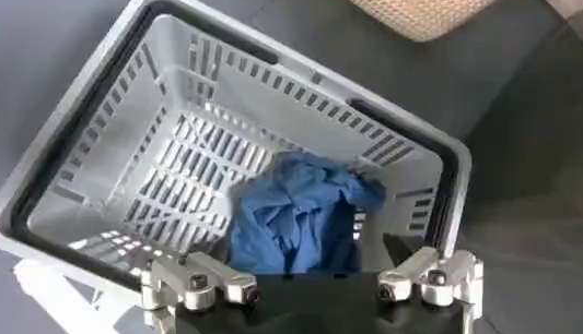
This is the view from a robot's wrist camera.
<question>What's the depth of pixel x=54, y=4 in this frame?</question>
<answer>Estimated at 579 millimetres.</answer>
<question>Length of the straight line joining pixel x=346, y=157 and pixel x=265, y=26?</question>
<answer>Best guess: 314 millimetres.</answer>
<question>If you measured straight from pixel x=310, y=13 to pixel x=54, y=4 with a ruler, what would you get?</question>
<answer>Roughly 442 millimetres in a straight line.</answer>
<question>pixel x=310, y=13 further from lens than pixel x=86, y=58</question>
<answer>yes</answer>
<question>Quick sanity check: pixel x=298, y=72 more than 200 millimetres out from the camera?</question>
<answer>yes</answer>
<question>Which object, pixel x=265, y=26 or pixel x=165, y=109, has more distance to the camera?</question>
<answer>Probably pixel x=265, y=26.</answer>
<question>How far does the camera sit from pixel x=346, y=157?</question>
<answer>Roughly 529 millimetres.</answer>
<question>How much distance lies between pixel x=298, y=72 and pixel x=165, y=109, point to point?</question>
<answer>approx 234 millimetres</answer>
